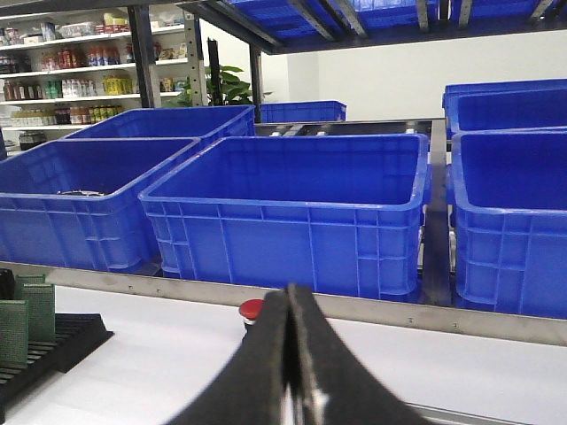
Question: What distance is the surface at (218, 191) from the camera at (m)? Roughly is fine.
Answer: 0.87 meters

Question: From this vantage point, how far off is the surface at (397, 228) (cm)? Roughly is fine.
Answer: 53 centimeters

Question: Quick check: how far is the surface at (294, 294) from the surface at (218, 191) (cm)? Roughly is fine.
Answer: 78 centimeters

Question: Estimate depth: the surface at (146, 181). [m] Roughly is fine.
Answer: 0.75 meters

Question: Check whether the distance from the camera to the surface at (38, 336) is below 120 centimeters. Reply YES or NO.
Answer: YES

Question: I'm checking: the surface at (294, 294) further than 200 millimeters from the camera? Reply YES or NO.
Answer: NO

